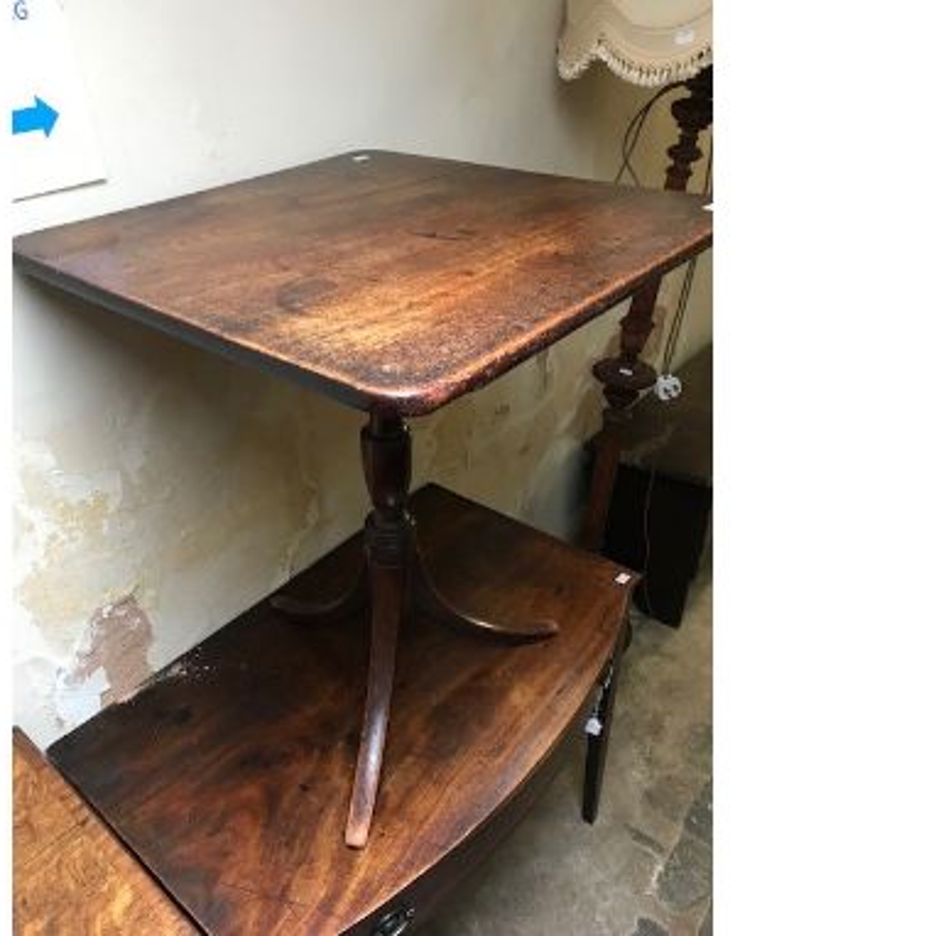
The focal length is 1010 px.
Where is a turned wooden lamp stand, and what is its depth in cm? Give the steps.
Pixel: (640, 327)
Endpoints: (586, 547), (709, 67)
Size in pixels = sqrt((709 - 586)**2 + (547 - 67)**2) = 496 px
True size ~ 95.0 cm
Depth = focal length * true size / size in pixels = 1010 * 95.0 / 496 = 193.4 cm
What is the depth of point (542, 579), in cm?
170.9
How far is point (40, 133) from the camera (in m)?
1.233
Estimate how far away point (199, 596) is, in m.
1.663
